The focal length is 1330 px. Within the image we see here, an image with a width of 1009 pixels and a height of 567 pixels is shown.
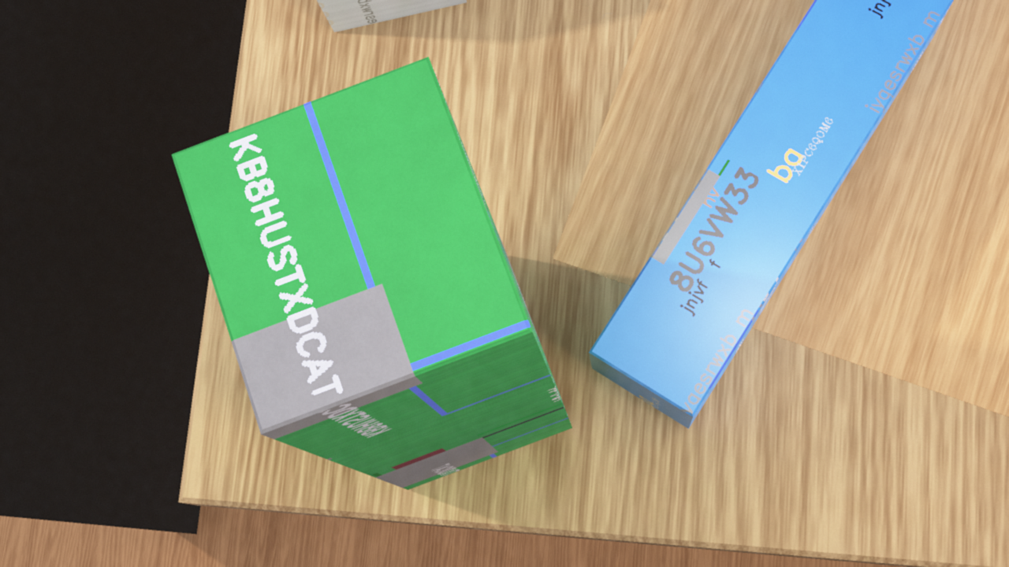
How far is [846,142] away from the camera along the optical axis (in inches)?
18.49

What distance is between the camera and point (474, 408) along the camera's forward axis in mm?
373

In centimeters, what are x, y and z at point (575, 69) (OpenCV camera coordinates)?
(2.8, -8.4, 52.7)

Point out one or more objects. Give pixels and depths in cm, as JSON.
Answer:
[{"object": "box", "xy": [370, 284], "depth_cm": 30.5}]

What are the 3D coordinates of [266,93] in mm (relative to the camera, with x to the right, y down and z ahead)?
(-96, -77, 537)

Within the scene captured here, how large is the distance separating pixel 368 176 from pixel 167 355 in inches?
33.48

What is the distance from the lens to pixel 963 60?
0.51 m

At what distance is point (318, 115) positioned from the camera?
31.5cm

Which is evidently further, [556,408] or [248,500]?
[248,500]

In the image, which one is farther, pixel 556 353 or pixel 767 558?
pixel 767 558

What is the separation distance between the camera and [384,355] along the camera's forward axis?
0.989 feet

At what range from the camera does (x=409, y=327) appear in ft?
0.99

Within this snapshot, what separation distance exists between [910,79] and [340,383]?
0.996ft

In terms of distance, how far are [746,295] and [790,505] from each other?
8.2cm

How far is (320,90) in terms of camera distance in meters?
0.54

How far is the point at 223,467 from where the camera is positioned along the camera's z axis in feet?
1.66

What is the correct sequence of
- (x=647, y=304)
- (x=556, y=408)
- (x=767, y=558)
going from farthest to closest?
(x=767, y=558), (x=647, y=304), (x=556, y=408)

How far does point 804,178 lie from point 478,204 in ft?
0.65
